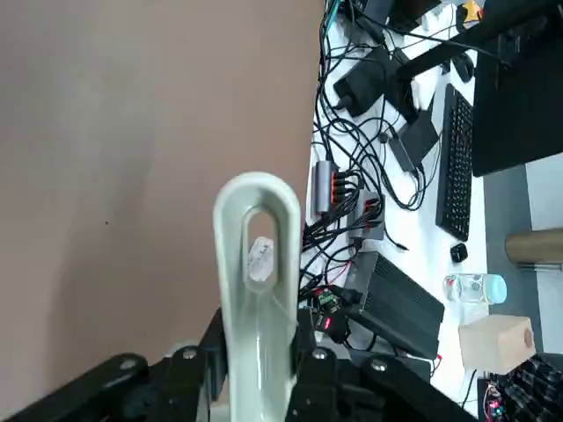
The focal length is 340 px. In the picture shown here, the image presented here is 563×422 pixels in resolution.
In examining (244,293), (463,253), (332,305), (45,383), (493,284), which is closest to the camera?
(244,293)

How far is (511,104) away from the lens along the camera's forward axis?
24.88 inches

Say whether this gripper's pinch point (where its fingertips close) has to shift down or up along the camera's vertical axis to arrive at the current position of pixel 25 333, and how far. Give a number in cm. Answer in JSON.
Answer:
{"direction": "down", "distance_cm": 6.7}

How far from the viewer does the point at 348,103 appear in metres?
0.676

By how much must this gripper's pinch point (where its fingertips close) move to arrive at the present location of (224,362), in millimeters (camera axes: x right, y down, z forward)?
(-14, 6, -24)

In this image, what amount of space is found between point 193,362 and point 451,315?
842 mm

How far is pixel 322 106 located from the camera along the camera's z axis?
2.109ft

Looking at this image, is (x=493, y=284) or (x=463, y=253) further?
(x=463, y=253)

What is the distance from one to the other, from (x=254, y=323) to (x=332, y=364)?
5.0 centimetres

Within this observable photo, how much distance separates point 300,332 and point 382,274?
1.653 ft

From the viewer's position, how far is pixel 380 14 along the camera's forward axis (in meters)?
0.716

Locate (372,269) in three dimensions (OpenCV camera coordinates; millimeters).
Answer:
(154, 93, 589)

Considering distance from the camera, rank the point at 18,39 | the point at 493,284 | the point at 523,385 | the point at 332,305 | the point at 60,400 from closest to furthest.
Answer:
1. the point at 60,400
2. the point at 18,39
3. the point at 332,305
4. the point at 493,284
5. the point at 523,385

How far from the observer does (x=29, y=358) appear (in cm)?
33.8

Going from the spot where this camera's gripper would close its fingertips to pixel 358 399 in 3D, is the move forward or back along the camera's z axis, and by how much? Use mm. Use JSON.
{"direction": "back", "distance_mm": 58}

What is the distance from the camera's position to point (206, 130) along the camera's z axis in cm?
48.9

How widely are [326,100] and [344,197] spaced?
0.643ft

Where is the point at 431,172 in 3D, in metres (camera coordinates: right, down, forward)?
(0.367, -0.107, 0.842)

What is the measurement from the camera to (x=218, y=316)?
0.138m

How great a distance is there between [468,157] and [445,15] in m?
0.436

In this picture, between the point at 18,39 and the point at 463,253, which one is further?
the point at 463,253

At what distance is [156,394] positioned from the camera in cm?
8.5

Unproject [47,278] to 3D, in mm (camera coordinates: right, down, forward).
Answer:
(-248, 66, 356)

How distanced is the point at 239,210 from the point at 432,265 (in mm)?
766

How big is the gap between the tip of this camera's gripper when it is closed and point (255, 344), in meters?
0.011

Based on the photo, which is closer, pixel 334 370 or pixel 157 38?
pixel 334 370

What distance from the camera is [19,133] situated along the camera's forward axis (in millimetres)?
358
